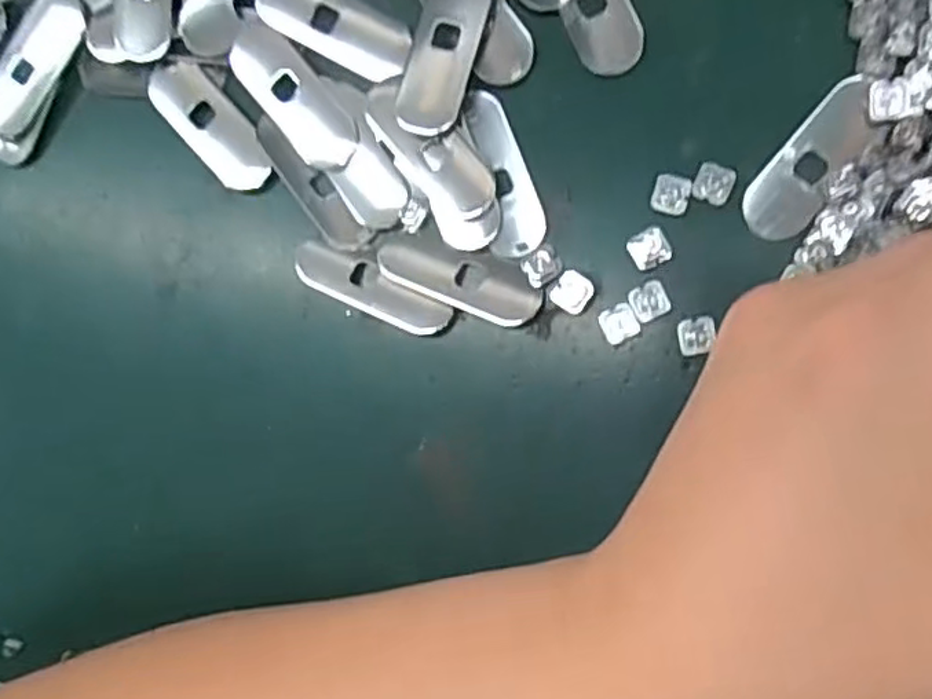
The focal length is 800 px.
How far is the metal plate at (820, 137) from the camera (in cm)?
21.9
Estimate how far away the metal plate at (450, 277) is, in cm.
23.5
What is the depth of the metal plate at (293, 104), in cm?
24.0
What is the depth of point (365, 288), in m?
0.236
